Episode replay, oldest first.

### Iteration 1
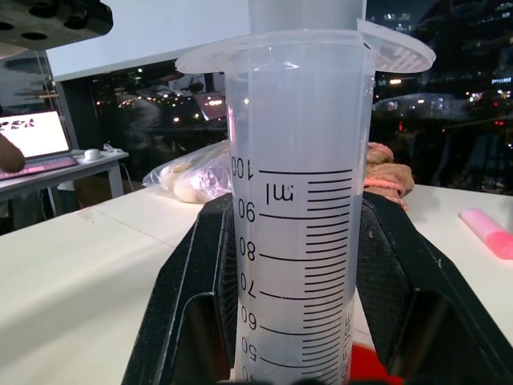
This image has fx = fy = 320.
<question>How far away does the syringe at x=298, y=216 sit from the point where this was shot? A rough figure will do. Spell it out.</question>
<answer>seven centimetres</answer>
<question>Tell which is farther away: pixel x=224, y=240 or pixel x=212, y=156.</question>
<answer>pixel x=212, y=156</answer>

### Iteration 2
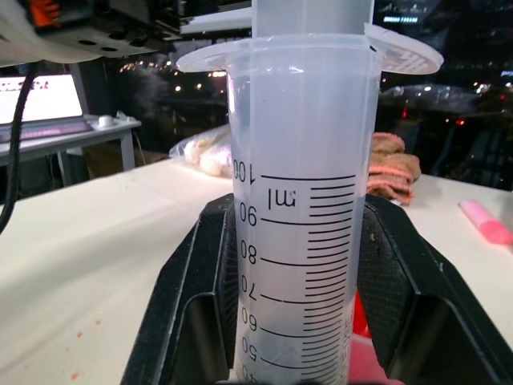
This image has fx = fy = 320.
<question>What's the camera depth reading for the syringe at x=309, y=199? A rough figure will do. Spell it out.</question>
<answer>seven centimetres</answer>
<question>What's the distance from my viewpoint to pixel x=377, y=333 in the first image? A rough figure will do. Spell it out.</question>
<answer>seven centimetres</answer>
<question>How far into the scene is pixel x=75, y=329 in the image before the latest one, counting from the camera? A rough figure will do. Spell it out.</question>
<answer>thirty centimetres</answer>

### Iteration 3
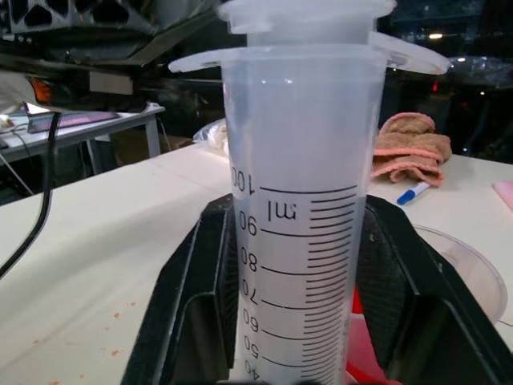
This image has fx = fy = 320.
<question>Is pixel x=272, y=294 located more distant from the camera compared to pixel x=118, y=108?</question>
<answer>nope</answer>
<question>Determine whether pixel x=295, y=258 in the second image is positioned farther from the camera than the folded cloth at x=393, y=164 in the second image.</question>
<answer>nope</answer>

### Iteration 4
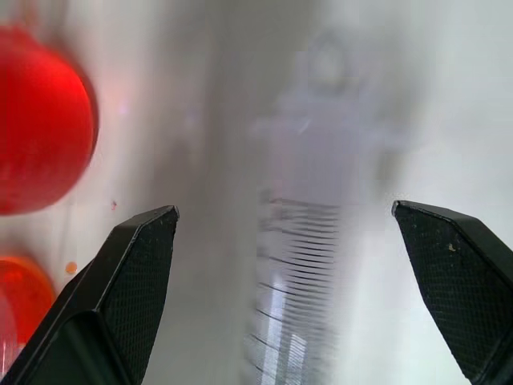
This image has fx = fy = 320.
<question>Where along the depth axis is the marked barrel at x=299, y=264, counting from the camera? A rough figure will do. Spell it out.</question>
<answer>twelve centimetres</answer>
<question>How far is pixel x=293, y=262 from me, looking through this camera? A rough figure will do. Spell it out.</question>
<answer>twelve centimetres</answer>
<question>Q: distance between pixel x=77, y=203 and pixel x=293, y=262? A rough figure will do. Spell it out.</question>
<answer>twelve centimetres</answer>
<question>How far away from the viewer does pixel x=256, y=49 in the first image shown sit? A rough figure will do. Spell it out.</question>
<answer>seven centimetres</answer>
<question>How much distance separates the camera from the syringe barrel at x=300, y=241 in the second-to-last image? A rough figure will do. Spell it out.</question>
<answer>seven centimetres</answer>
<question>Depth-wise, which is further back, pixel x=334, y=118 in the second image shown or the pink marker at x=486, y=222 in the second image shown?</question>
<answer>the pink marker at x=486, y=222 in the second image shown</answer>
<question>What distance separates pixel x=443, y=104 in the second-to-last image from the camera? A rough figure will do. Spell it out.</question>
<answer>ninety centimetres</answer>
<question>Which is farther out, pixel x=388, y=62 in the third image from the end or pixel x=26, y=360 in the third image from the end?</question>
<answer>pixel x=26, y=360 in the third image from the end</answer>
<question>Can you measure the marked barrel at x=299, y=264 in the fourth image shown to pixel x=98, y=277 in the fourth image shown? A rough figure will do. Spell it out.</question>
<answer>seven centimetres</answer>
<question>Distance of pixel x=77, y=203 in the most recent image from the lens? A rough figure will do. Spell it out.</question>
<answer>sixteen centimetres</answer>
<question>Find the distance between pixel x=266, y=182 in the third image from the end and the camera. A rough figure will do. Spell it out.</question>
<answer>seven centimetres</answer>
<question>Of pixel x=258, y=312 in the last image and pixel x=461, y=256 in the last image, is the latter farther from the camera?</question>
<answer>nope</answer>
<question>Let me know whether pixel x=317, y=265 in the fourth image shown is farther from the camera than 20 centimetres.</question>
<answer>nope</answer>
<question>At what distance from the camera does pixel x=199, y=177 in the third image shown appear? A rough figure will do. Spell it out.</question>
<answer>sixty centimetres</answer>
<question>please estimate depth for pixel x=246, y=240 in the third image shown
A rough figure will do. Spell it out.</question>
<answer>eight centimetres</answer>
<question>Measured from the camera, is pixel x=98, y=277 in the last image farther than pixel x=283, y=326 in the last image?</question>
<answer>nope</answer>
